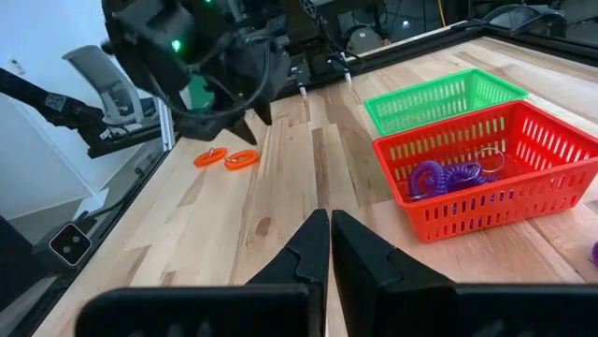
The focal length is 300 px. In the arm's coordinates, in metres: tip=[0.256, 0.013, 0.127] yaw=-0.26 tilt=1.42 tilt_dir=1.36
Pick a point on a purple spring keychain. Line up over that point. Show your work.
Purple spring keychain: pixel (458, 177)
Spot straight below the gripper: below the image
Offset right in the image ≈ 0.105 m
Offset up in the image ≈ 0.154 m
Image right, in the arm's axes = (cos(yaw), sin(yaw)) = (cos(-0.26), sin(-0.26)) = (0.966, -0.257)
Image up, in the arm's axes = (-sin(yaw), cos(yaw)) = (0.257, 0.966)
Move = offset right × image right + offset up × image up = 0.105 × (0.966, -0.257) + 0.154 × (0.257, 0.966) = (0.141, 0.122) m
New position = tip + move = (0.256, 0.013) + (0.141, 0.122) = (0.397, 0.135) m
Distance to move = √(0.141² + 0.122²) = 0.186 m
Already lined up (within 0.02 m)? 0.186 ≥ 0.02, so no
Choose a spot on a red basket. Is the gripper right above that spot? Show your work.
Red basket: pixel (547, 173)
Spot straight below the gripper: below the image
Offset right in the image ≈ 0.148 m
Offset up in the image ≈ 0.105 m
Image right, in the arm's axes = (cos(yaw), sin(yaw)) = (cos(-0.26), sin(-0.26)) = (0.966, -0.257)
Image up, in the arm's axes = (-sin(yaw), cos(yaw)) = (0.257, 0.966)
Move = offset right × image right + offset up × image up = 0.148 × (0.966, -0.257) + 0.105 × (0.257, 0.966) = (0.170, 0.063) m
New position = tip + move = (0.256, 0.013) + (0.170, 0.063) = (0.426, 0.076) m
Distance to move = √(0.170² + 0.063²) = 0.181 m
Lined up (within 0.02 m)? 0.181 ≥ 0.02, so no
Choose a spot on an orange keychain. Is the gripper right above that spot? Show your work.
Orange keychain: pixel (244, 158)
Spot straight below the gripper: below the image
Offset right in the image ≈ -0.155 m
Offset up in the image ≈ 0.370 m
Image right, in the arm's axes = (cos(yaw), sin(yaw)) = (cos(-0.26), sin(-0.26)) = (0.966, -0.257)
Image up, in the arm's axes = (-sin(yaw), cos(yaw)) = (0.257, 0.966)
Move = offset right × image right + offset up × image up = -0.155 × (0.966, -0.257) + 0.370 × (0.257, 0.966) = (-0.055, 0.397) m
New position = tip + move = (0.256, 0.013) + (-0.055, 0.397) = (0.201, 0.410) m
Distance to move = √((-0.055)² + 0.397²) = 0.401 m
Lined up (within 0.02 m)? 0.401 ≥ 0.02, so no
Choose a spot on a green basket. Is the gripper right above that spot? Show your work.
Green basket: pixel (465, 92)
Spot straight below the gripper: below the image
Offset right in the image ≈ 0.184 m
Offset up in the image ≈ 0.310 m
Image right, in the arm's axes = (cos(yaw), sin(yaw)) = (cos(-0.26), sin(-0.26)) = (0.966, -0.257)
Image up, in the arm's axes = (-sin(yaw), cos(yaw)) = (0.257, 0.966)
Move = offset right × image right + offset up × image up = 0.184 × (0.966, -0.257) + 0.310 × (0.257, 0.966) = (0.257, 0.252) m
New position = tip + move = (0.256, 0.013) + (0.257, 0.252) = (0.513, 0.265) m
Distance to move = √(0.257² + 0.252²) = 0.360 m
Lined up (within 0.02 m)? 0.360 ≥ 0.02, so no
